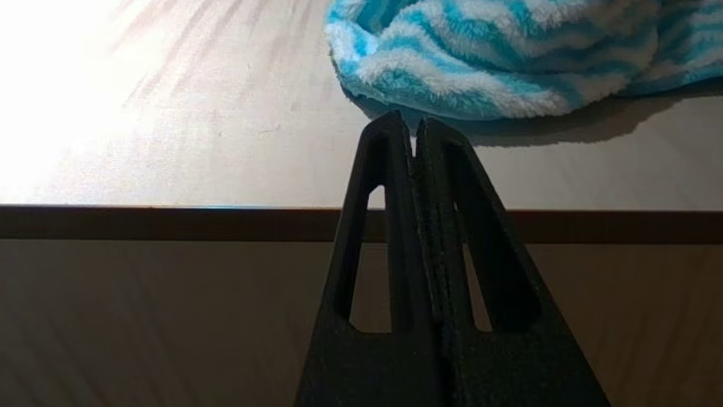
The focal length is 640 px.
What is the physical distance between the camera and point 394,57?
0.285 meters

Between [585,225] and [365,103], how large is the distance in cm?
12.2

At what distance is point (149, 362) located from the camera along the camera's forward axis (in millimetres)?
323

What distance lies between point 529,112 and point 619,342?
12.8 cm

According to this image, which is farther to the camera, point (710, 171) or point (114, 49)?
point (114, 49)

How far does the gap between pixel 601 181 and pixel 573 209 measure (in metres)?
0.026

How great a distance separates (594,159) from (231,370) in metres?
0.207

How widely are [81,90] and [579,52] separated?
24.5 centimetres

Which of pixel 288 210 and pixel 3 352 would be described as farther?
pixel 3 352

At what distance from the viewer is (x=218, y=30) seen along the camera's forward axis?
37.4cm

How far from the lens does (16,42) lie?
35.3cm

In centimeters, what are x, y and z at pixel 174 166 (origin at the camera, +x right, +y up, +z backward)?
(-8.2, 1.6, -27.9)

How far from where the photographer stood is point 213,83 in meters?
0.329

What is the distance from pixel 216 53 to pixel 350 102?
3.50 inches

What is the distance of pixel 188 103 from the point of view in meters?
0.316

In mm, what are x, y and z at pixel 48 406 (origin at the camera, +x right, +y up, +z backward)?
(-168, -109, -347)

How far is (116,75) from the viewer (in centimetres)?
33.3

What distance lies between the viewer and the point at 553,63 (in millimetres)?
286

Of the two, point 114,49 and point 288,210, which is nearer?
point 288,210

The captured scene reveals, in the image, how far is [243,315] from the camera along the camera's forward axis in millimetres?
301

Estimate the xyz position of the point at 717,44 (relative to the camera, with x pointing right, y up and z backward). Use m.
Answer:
(0.190, 0.084, -0.330)
